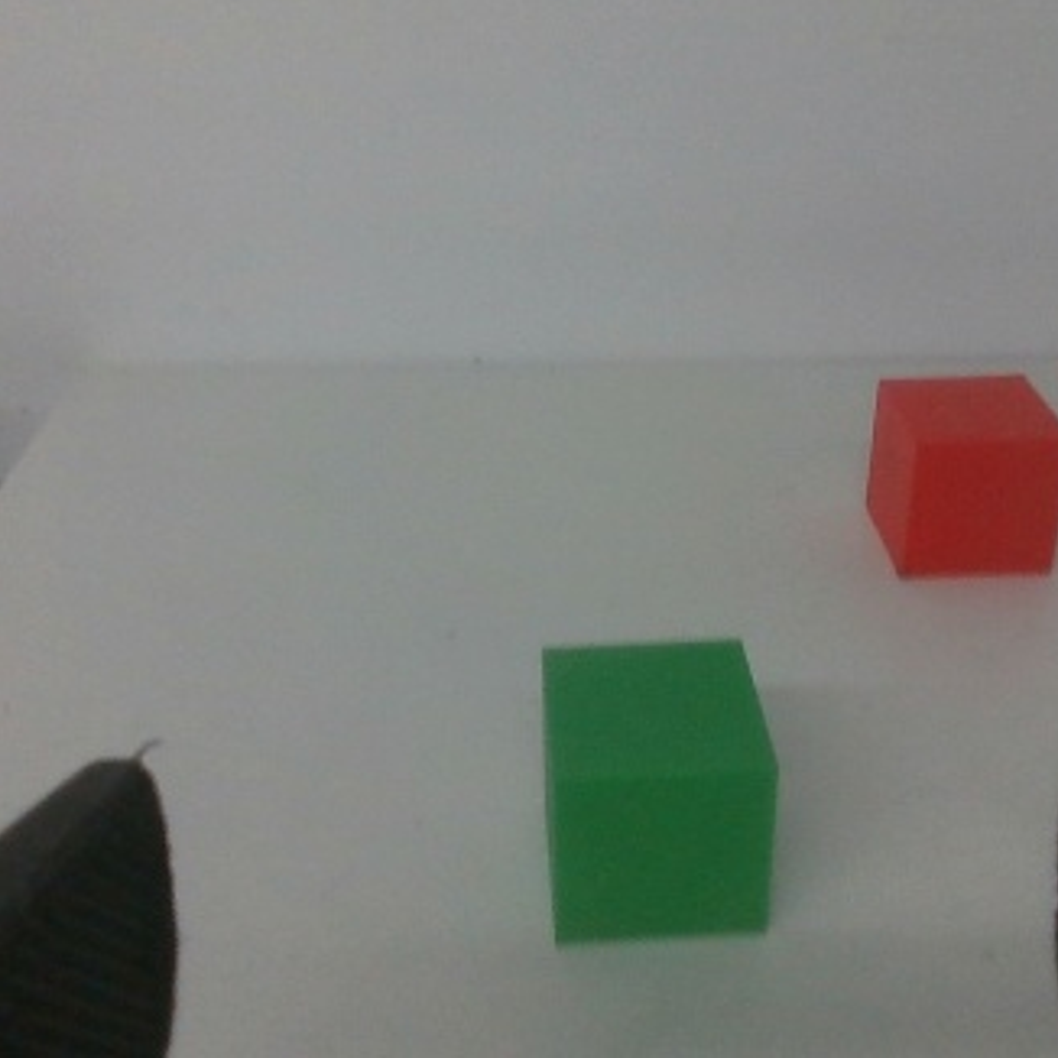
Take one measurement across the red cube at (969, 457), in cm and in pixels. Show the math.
Real size: about 6.7 cm
Endpoints: (967, 379), (973, 574)
Size in the image = sqrt((973 - 967)^2 + (574 - 379)^2) = 195 px
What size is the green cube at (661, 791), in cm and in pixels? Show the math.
Real size: about 6.9 cm
Endpoints: (655, 643), (668, 932)
Size in the image = sqrt((668 - 655)^2 + (932 - 643)^2) = 289 px
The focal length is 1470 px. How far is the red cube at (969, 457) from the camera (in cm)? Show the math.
Distance from the camera = focal length * real size / size in the image = 1470 * 6.7 / 195 = 50.5 cm
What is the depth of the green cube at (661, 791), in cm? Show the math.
Distance from the camera = focal length * real size / size in the image = 1470 * 6.9 / 289 = 35.1 cm
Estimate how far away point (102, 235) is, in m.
0.636
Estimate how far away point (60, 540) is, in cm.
52.9
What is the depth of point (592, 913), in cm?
34.8
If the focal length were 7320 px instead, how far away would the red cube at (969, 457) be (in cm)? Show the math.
Distance from the camera = focal length * real size / size in the image = 7320 * 6.7 / 195 = 251.5 cm
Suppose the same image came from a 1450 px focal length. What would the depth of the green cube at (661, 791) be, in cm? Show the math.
Distance from the camera = focal length * real size / size in the image = 1450 * 6.9 / 289 = 34.6 cm
